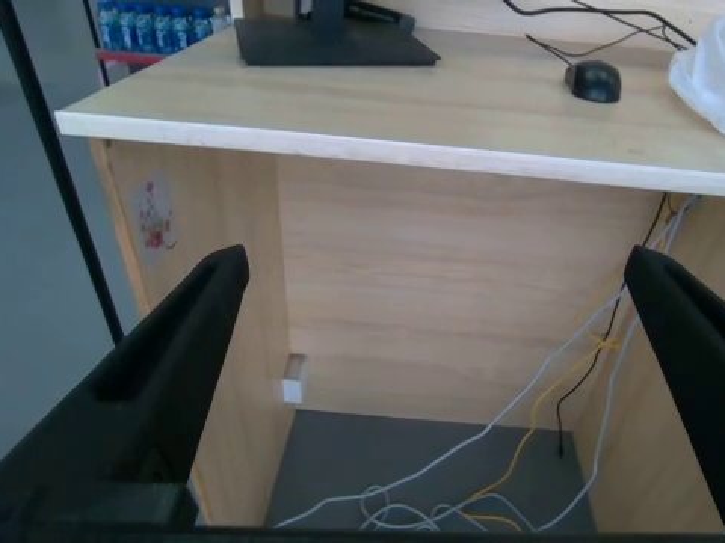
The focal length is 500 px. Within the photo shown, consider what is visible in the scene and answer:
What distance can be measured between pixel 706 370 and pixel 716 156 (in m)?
0.378

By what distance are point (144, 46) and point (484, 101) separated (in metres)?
1.822

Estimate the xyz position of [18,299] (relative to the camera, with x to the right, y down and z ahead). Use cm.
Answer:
(-108.2, 8.9, 166.0)

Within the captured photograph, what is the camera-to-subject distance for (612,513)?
0.970 m

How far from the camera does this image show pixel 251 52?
523 millimetres

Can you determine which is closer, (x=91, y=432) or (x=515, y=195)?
(x=91, y=432)

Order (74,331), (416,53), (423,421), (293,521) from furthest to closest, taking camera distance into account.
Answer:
(74,331) → (423,421) → (293,521) → (416,53)

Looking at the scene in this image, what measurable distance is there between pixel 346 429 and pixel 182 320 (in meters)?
1.170

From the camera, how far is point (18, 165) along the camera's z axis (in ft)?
6.951

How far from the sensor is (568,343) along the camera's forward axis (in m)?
1.036

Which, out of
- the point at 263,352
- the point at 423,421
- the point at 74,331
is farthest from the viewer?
the point at 74,331

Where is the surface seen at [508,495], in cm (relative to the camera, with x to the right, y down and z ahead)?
(32.9, 50.6, 108.5)

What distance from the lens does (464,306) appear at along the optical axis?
1.020m

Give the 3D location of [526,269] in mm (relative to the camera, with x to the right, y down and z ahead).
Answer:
(320, -4, 948)

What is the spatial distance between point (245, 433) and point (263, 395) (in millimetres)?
98

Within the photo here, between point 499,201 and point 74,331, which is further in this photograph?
point 74,331

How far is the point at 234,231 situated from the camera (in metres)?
0.730

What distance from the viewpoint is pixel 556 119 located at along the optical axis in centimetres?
43.4

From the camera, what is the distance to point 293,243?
97.4 centimetres

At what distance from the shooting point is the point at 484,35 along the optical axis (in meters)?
0.725

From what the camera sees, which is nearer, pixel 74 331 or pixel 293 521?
pixel 293 521

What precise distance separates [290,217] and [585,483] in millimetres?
886
